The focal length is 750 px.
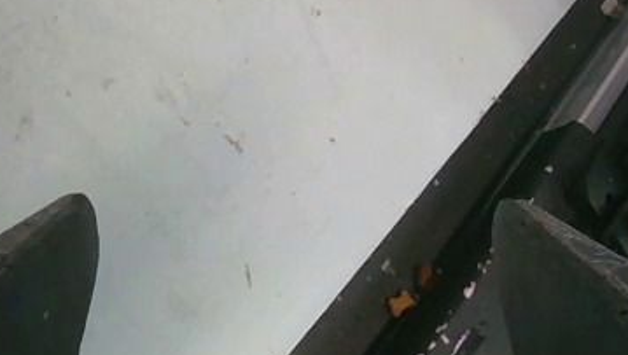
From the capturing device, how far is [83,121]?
0.668ft

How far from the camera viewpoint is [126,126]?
0.210m

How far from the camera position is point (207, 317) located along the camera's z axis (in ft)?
0.698

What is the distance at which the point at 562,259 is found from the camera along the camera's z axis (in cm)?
11.3

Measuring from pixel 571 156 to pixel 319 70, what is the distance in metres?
0.118

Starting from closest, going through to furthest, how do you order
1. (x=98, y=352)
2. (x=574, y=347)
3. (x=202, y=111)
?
(x=574, y=347), (x=98, y=352), (x=202, y=111)

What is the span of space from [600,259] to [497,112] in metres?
0.197

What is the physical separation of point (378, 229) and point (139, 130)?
0.086m

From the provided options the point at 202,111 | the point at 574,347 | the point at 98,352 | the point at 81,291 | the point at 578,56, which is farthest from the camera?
the point at 578,56

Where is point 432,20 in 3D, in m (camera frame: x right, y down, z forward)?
(0.045, -0.060, 0.285)

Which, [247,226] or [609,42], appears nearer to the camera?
[247,226]

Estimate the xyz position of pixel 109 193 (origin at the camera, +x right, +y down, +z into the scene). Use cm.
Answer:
(-5.6, 0.4, 20.4)

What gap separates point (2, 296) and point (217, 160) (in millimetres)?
120

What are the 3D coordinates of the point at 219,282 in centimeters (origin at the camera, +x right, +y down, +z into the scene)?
(-2.7, 3.0, 21.7)

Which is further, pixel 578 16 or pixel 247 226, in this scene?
pixel 578 16

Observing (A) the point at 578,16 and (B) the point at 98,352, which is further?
(A) the point at 578,16

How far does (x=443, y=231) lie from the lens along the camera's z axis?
27.5cm

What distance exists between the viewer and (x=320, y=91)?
0.249m

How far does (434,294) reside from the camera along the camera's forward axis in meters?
0.263

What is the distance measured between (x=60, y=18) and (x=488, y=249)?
0.165 m

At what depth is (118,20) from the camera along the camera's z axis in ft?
0.705

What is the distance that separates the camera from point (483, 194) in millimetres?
290
